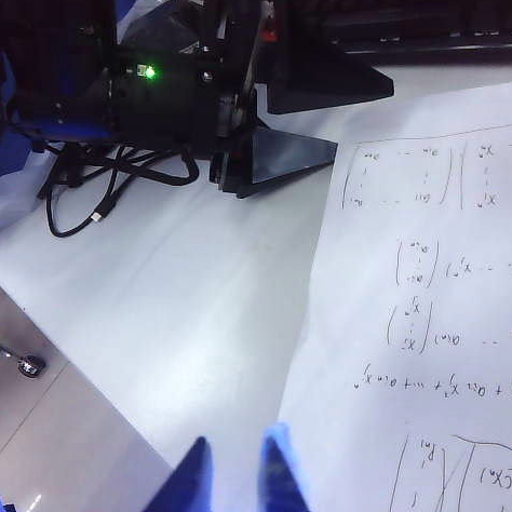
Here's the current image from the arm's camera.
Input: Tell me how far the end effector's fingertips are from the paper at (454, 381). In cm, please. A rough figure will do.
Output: 19
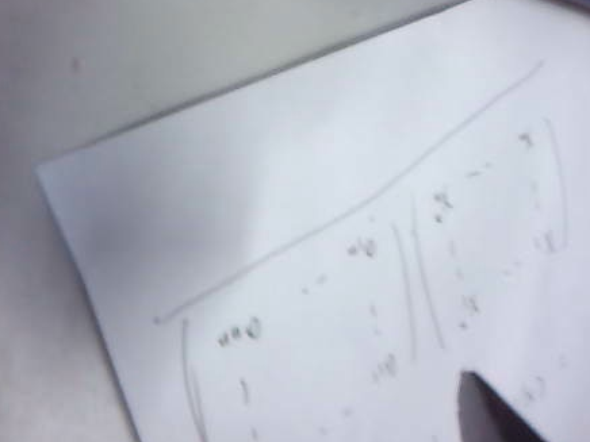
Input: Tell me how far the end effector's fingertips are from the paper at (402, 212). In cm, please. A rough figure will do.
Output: 8
